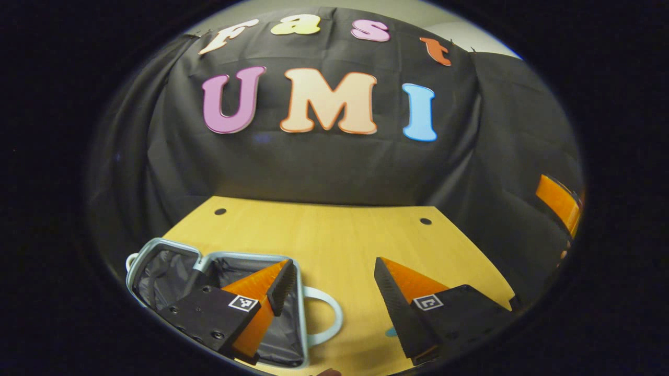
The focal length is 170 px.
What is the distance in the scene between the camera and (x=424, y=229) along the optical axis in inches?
21.54

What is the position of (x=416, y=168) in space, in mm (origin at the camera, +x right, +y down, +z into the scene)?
(340, -106, 624)

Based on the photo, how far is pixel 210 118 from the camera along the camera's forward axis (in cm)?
49.0

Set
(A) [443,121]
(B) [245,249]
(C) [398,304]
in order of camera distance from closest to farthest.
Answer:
(C) [398,304], (B) [245,249], (A) [443,121]

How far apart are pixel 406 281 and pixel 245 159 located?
676 mm

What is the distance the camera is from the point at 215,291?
0.206 ft

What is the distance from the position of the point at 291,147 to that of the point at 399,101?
1.517 feet

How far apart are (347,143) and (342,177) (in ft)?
0.487

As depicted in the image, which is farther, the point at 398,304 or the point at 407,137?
the point at 407,137

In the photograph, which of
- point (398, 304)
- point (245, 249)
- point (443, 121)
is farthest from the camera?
point (443, 121)

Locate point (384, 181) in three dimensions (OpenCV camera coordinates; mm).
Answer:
(207, -42, 654)

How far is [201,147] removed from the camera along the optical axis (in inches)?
21.56

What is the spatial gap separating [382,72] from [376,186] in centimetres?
53.3

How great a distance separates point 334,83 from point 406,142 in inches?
14.57

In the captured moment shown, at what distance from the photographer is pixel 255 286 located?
8.9cm

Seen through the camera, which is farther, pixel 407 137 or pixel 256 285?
pixel 407 137

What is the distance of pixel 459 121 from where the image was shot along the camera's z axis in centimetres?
52.7

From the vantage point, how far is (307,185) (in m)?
0.656

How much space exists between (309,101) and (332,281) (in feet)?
2.050

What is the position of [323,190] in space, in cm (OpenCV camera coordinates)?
(-4.2, -0.1, 67.0)

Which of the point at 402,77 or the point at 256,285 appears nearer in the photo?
the point at 256,285

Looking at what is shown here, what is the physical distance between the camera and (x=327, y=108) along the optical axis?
1.708 ft

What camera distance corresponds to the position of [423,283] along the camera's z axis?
0.089 meters
